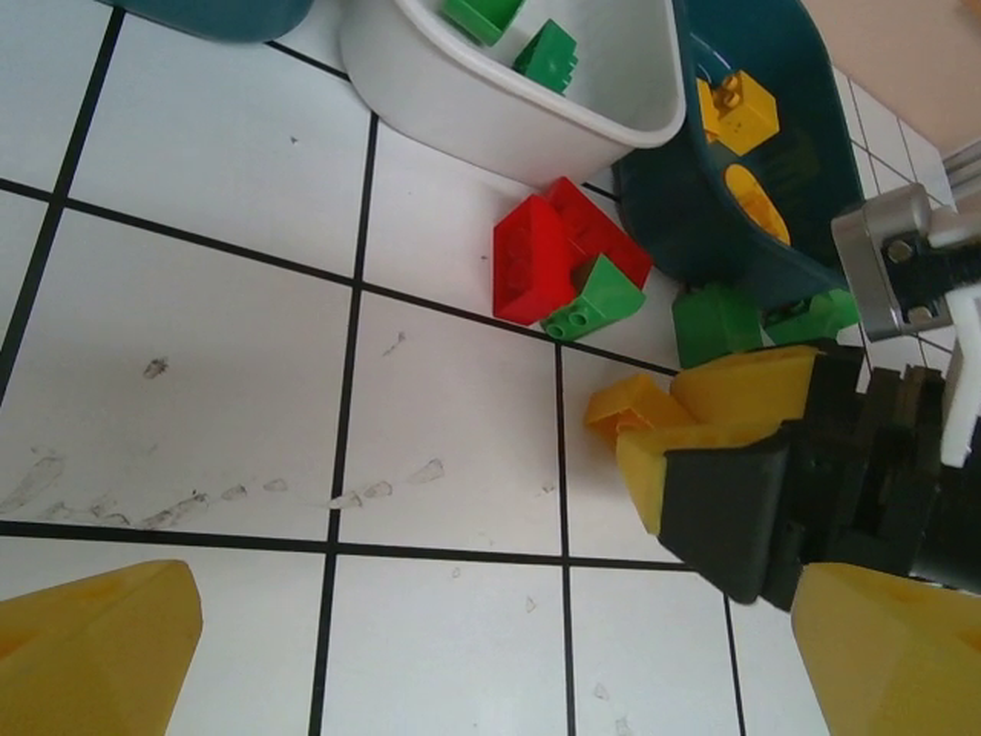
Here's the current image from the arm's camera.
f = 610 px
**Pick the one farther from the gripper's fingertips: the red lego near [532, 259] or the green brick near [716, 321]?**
The green brick.

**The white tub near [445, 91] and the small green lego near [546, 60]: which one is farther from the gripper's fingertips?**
The small green lego.

